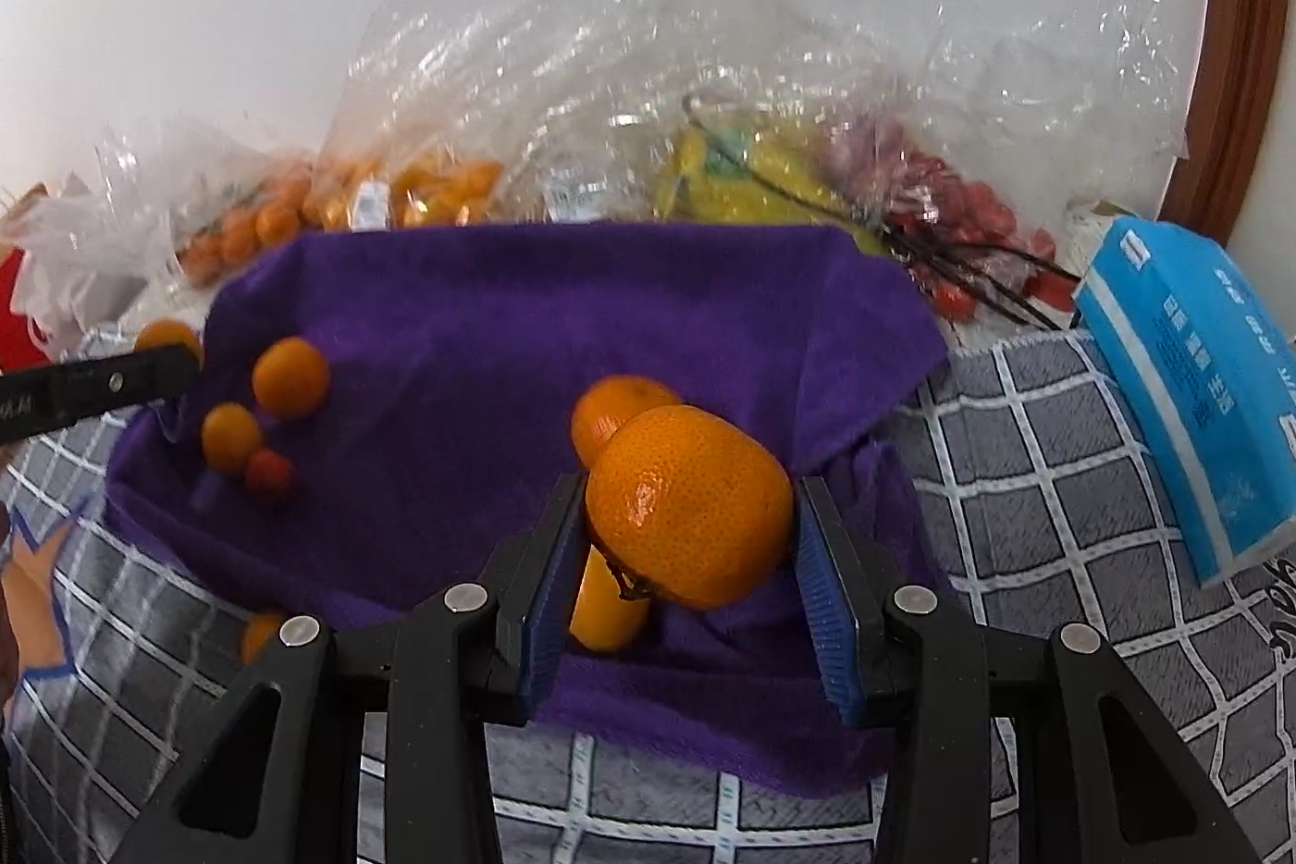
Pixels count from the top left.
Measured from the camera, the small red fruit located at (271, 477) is 19 cm away.
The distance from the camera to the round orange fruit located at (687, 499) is 10 cm.
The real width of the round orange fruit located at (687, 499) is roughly 4 cm.
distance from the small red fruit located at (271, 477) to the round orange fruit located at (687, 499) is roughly 20 cm
